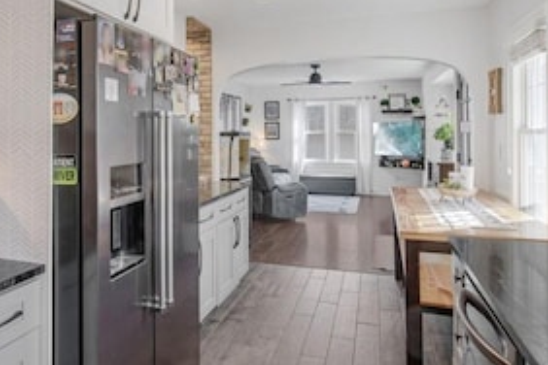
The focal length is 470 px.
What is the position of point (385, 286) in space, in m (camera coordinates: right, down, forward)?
(0.94, 0.90, 4.43)

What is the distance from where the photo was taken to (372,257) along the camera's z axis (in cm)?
539

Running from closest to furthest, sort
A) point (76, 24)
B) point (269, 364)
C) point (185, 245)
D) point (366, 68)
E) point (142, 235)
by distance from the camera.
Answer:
point (76, 24), point (142, 235), point (185, 245), point (269, 364), point (366, 68)

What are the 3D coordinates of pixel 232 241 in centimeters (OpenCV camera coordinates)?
(-38, 48, 398)

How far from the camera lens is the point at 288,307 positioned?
381cm

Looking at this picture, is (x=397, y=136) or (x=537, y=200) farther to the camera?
(x=397, y=136)

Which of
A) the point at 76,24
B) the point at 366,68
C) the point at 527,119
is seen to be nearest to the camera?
the point at 76,24

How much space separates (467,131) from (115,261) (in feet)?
13.2

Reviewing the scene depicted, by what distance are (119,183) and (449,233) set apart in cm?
167

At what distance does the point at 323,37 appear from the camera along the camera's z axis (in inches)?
179

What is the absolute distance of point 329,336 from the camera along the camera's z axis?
3306 mm

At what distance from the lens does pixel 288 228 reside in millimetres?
6911

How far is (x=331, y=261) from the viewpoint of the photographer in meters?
5.19

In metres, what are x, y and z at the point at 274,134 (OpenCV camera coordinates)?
(-0.06, -1.07, 10.19)

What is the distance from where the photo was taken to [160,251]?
1.96 m

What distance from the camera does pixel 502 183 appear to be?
4.00 metres

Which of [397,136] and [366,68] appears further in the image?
[397,136]

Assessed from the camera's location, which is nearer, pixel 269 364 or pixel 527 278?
pixel 527 278

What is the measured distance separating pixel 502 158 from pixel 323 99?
249 inches

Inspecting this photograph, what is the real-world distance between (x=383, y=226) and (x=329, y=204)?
203cm

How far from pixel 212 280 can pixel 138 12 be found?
2.10m

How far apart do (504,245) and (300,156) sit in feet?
26.9

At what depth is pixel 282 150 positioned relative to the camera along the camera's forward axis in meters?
10.2
